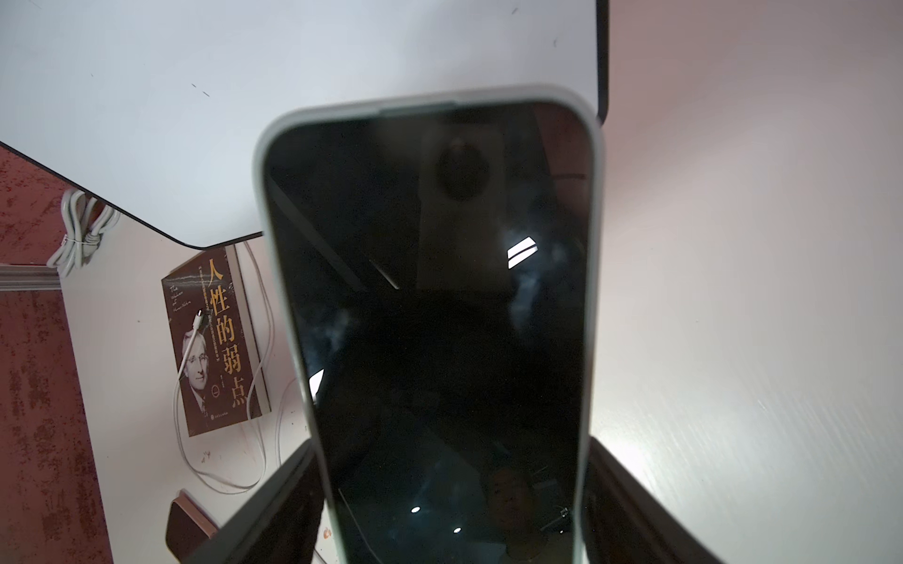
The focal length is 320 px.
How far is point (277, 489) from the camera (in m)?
0.07
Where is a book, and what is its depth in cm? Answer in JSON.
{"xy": [205, 286], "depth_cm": 41.0}
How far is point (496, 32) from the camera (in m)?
0.15
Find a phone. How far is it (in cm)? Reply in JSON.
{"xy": [189, 525], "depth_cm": 43.8}
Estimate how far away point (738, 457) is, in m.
0.21
